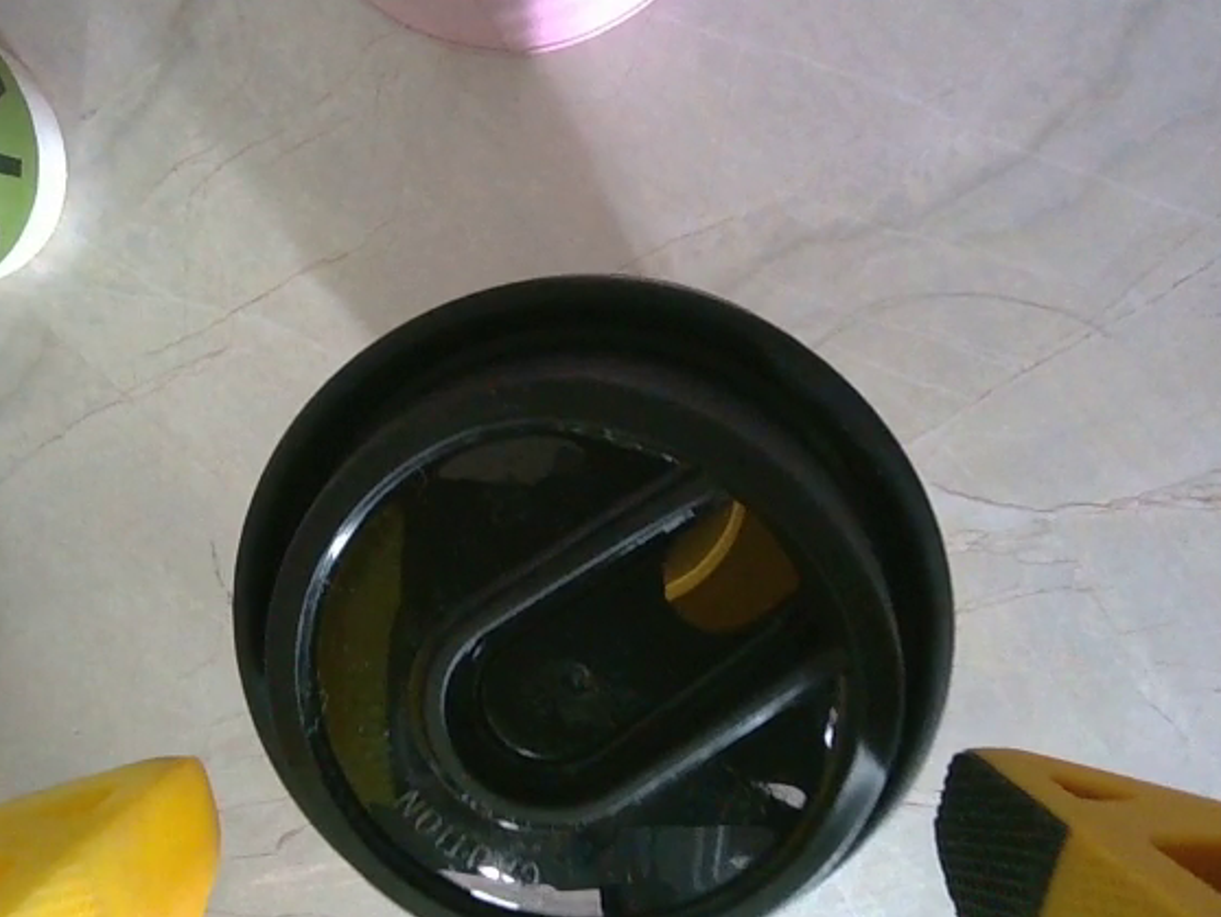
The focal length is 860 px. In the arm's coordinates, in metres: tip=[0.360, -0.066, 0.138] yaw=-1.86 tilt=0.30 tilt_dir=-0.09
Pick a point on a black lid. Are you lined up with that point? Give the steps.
Black lid: pixel (587, 618)
Where the gripper would land: (580, 787)
Gap right in the image ≈ 0.001 m
Gap up in the image ≈ 0.020 m
Image right, in the arm's axes = (cos(yaw), sin(yaw)) = (cos(-1.86), sin(-1.86)) = (-0.285, -0.958)
Image up, in the arm's axes = (-sin(yaw), cos(yaw)) = (0.958, -0.285)
Move = gap right × image right + gap up × image up = 0.001 × (-0.285, -0.958) + 0.020 × (0.958, -0.285) = (0.019, -0.007) m
Target = tip + move = (0.360, -0.066) + (0.019, -0.007) = (0.379, -0.073) m
Distance to move = √(0.019² + (-0.007)²) = 0.02025 m
Lined up (within 0.02 m)? 0.02025 ≥ 0.02, so no
